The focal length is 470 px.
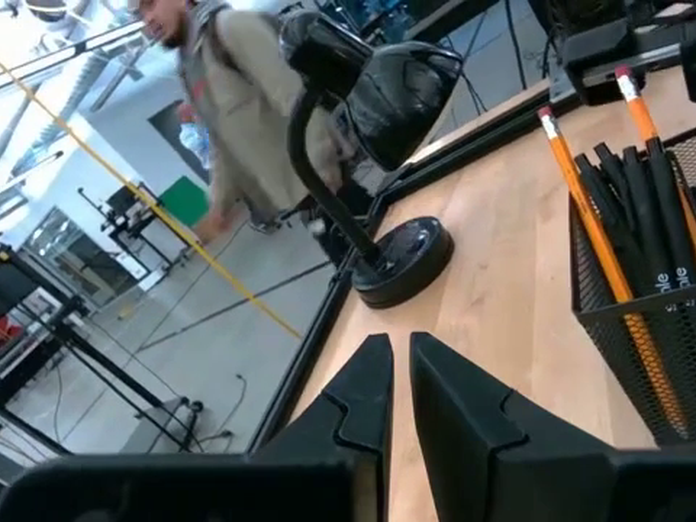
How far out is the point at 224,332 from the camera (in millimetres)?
3616

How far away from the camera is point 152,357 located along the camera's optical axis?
13.911ft

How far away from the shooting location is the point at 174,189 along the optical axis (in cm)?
520.3

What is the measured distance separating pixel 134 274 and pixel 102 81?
1.953 meters

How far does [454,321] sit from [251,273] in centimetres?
408.4

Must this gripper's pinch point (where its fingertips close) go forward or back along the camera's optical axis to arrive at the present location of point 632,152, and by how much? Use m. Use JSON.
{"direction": "forward", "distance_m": 0.119}

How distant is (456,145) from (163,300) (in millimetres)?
4602

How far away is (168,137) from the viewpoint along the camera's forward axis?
5036 millimetres

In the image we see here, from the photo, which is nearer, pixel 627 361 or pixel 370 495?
pixel 370 495

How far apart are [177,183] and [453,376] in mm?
5535

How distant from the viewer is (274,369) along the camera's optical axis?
2574 mm

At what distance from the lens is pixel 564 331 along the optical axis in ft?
1.060

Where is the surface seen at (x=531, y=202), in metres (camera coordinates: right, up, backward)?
(0.188, 0.060, -0.479)

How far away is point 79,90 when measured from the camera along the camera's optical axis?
180.83 inches

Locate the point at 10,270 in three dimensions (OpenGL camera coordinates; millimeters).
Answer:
(-1628, -46, -2257)

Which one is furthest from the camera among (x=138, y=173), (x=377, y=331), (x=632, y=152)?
(x=138, y=173)

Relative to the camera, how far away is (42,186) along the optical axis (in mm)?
4332

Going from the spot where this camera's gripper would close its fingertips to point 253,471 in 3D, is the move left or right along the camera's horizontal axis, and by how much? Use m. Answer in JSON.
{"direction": "left", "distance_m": 0.018}

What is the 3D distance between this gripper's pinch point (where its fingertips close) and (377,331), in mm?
380

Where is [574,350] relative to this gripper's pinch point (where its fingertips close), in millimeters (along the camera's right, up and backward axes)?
(138, -38, -195)

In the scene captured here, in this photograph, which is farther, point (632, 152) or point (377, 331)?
point (377, 331)

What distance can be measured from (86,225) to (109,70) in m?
1.591

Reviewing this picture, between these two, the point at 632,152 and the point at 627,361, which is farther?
the point at 632,152

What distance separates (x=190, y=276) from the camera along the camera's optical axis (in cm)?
511.4

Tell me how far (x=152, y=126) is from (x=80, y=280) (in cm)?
174.6

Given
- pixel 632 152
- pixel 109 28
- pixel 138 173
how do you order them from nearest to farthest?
pixel 632 152 < pixel 109 28 < pixel 138 173

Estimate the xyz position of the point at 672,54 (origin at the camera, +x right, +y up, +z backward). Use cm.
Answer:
(15.9, 10.2, -22.8)
